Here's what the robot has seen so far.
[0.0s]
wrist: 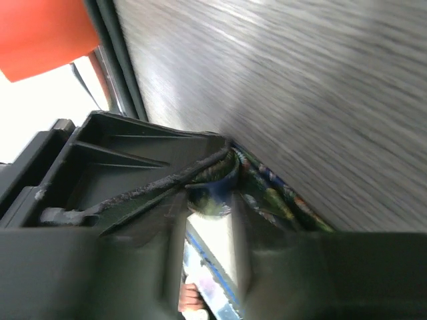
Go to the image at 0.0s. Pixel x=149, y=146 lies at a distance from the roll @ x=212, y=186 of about 0.04 metres.
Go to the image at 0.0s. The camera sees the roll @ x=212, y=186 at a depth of 0.14 metres.
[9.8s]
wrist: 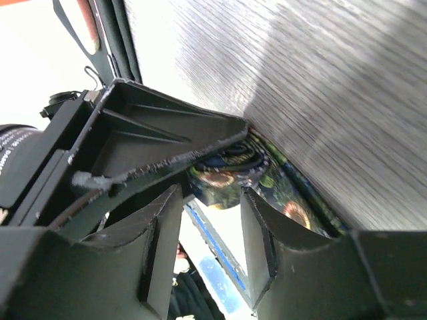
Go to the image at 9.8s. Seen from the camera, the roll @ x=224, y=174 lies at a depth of 0.15 metres.
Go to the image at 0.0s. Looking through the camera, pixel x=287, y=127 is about 0.10 metres away.
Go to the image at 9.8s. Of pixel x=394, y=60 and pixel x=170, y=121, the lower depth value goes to pixel x=394, y=60.
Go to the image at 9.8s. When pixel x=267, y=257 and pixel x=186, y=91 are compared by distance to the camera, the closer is pixel x=267, y=257.
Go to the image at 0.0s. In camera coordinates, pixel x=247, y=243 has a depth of 0.07 metres.
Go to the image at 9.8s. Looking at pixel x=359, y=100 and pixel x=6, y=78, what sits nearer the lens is pixel x=359, y=100.
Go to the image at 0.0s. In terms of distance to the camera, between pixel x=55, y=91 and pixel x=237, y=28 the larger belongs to pixel x=55, y=91.
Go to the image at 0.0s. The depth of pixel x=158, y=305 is 0.07 metres.
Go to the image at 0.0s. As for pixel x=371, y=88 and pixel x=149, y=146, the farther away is pixel x=149, y=146.
